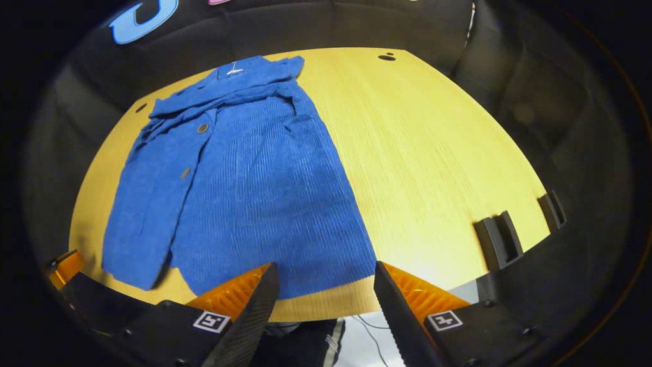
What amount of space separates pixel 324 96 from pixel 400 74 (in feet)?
0.838

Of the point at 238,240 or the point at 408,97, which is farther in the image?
the point at 408,97

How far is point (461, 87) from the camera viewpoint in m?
0.710

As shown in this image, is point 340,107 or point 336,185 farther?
point 340,107

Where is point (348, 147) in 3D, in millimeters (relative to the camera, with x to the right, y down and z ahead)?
(31, -56, 276)

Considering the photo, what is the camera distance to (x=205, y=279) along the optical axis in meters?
0.164

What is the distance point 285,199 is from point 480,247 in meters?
0.249

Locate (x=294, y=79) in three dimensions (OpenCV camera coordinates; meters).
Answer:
(-0.068, -0.260, 0.393)

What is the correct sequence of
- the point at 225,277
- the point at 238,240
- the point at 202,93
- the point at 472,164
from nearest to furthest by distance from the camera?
1. the point at 225,277
2. the point at 238,240
3. the point at 472,164
4. the point at 202,93

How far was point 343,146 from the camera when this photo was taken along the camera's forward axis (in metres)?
0.277

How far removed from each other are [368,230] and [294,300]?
4.43 inches

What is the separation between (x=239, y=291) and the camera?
0.099m

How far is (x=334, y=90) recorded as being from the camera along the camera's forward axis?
1.241 feet

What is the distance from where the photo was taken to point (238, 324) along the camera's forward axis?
2.60 inches

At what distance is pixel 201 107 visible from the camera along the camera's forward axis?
0.333m

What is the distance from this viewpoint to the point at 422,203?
223mm

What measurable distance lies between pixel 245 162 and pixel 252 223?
98 mm

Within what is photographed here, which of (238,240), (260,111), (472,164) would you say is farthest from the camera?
(260,111)

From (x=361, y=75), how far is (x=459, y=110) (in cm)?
24.6

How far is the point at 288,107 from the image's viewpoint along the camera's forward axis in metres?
0.329

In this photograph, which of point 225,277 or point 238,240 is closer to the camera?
point 225,277

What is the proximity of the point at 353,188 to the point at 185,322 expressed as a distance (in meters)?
0.217

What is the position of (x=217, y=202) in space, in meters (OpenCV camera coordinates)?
(-0.129, 0.025, 0.219)
